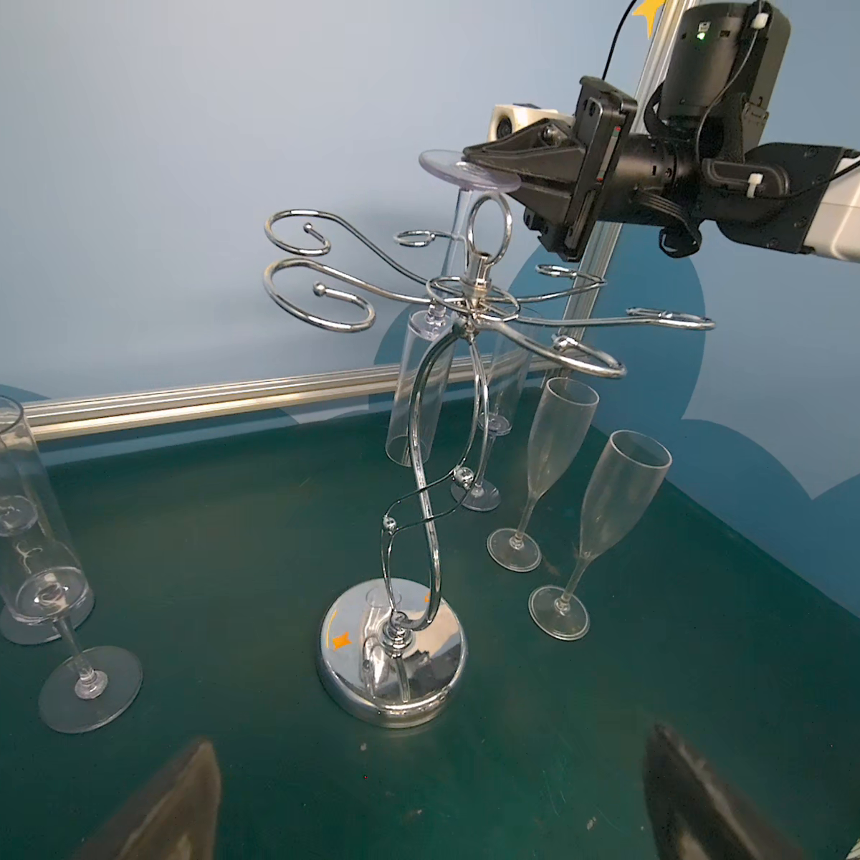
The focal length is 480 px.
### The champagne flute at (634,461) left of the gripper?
No

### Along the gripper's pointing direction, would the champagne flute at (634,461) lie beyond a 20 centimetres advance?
Yes

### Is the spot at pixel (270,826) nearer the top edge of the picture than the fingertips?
No

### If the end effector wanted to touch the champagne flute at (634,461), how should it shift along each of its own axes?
Right 17.5 centimetres; down 7.7 centimetres; forward 29.4 centimetres

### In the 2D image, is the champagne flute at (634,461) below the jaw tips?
No

